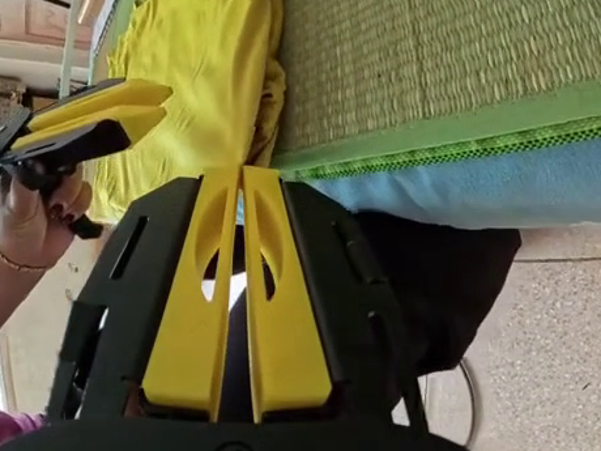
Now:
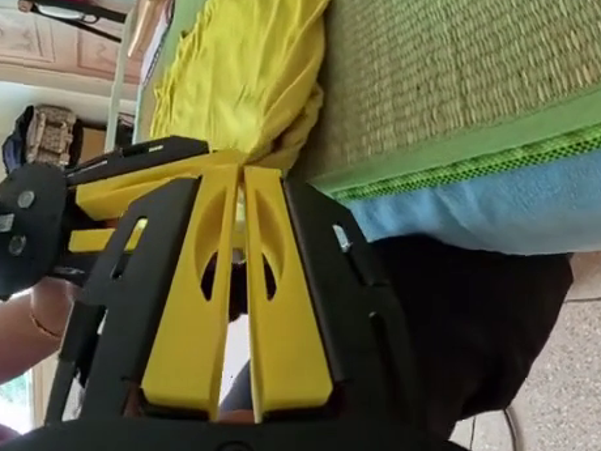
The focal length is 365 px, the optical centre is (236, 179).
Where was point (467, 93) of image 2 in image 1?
[426, 85]
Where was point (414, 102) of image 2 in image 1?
[375, 90]
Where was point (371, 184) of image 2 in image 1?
[333, 165]
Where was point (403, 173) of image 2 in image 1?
[363, 156]
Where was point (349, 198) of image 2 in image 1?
[312, 177]
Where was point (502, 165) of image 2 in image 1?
[457, 155]
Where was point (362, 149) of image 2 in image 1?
[324, 131]
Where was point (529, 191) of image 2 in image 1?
[481, 178]
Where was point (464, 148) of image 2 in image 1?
[422, 137]
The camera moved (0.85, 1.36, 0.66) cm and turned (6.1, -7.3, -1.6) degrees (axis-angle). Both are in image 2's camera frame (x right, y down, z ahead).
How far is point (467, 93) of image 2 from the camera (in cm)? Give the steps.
Match in image 1: (426, 85)
Lens distortion: too large to triangulate
Depth by eye: about 14.7 cm
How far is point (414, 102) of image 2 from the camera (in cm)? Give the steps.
Match in image 1: (375, 90)
Lens distortion: too large to triangulate
Depth by eye: about 17.9 cm
